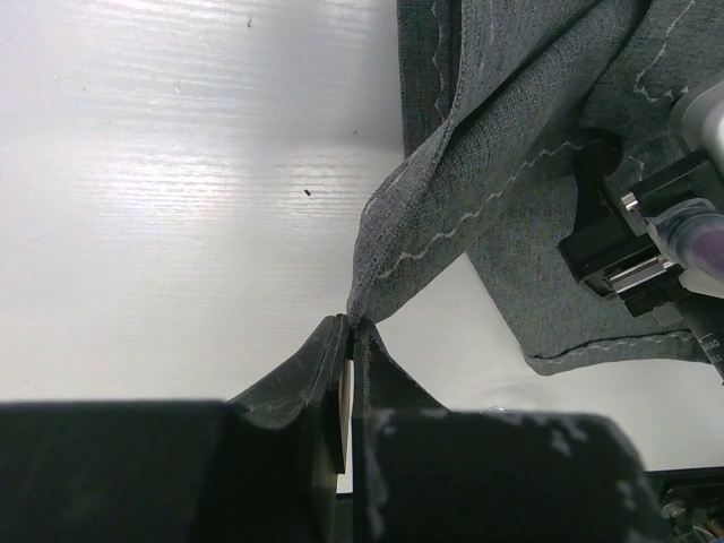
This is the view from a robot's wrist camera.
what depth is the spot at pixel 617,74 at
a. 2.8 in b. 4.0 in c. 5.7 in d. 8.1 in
d.
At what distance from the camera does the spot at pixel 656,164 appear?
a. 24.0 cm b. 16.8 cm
a.
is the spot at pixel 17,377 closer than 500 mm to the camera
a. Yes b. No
a.
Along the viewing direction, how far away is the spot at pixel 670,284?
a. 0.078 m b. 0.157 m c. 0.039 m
b.
